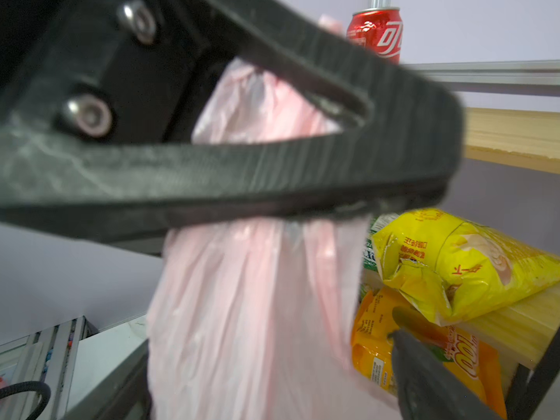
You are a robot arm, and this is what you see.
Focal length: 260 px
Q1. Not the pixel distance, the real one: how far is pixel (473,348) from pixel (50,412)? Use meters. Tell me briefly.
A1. Roughly 0.606 m in a straight line.

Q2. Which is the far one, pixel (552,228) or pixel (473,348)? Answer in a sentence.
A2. The farther one is pixel (552,228).

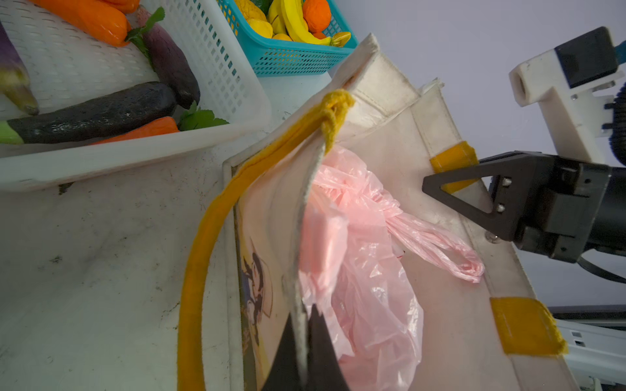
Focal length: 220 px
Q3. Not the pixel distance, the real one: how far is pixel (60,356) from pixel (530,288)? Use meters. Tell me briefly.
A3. Roughly 0.388 m in a straight line.

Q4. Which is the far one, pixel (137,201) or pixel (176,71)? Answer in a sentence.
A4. The farther one is pixel (176,71).

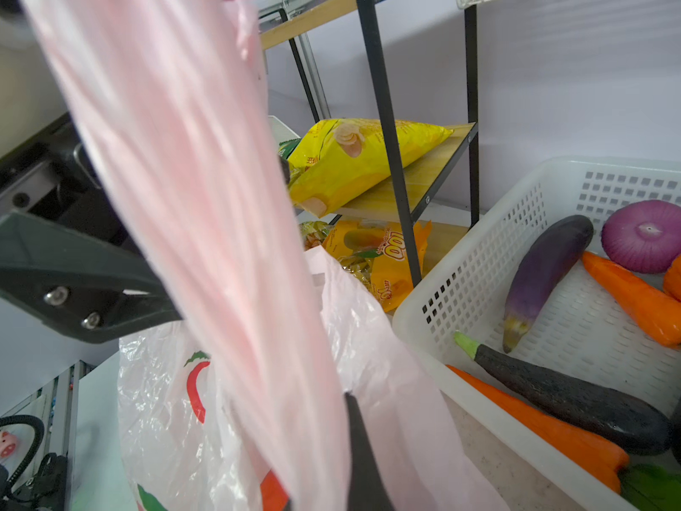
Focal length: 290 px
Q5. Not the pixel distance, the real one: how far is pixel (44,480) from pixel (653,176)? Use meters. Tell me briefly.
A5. Roughly 0.824 m in a straight line.

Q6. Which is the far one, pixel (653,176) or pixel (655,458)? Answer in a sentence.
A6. The farther one is pixel (653,176).

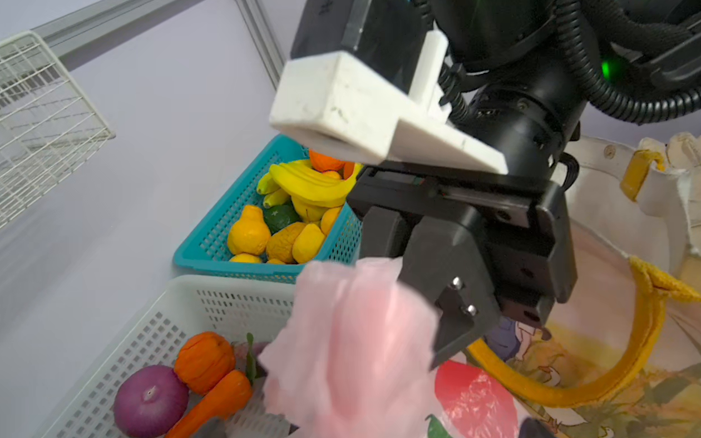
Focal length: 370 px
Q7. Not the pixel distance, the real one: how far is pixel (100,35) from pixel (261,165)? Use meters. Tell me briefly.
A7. Roughly 0.307 m in a straight line.

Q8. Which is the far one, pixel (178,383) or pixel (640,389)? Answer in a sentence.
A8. The farther one is pixel (178,383).

